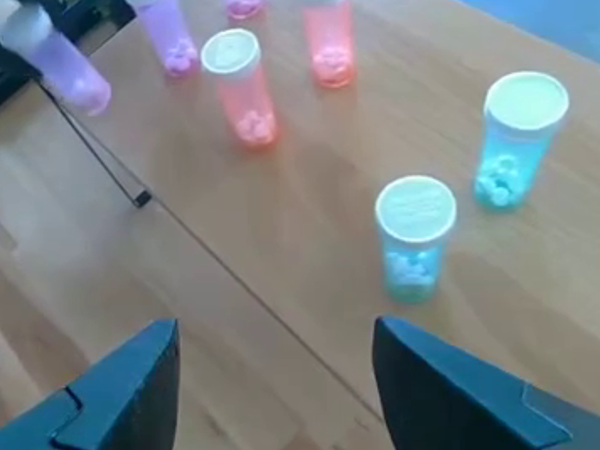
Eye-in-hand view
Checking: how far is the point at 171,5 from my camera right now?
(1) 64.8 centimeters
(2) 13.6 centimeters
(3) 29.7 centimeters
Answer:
3
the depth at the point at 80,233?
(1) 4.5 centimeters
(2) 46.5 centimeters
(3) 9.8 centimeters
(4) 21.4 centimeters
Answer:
2
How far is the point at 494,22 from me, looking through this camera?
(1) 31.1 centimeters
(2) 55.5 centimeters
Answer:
1
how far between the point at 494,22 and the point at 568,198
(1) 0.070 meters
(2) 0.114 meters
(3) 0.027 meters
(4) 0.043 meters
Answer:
2
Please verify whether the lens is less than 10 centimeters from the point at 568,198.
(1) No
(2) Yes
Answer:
1
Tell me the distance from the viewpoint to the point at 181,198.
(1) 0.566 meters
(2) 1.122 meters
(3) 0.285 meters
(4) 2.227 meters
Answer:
3
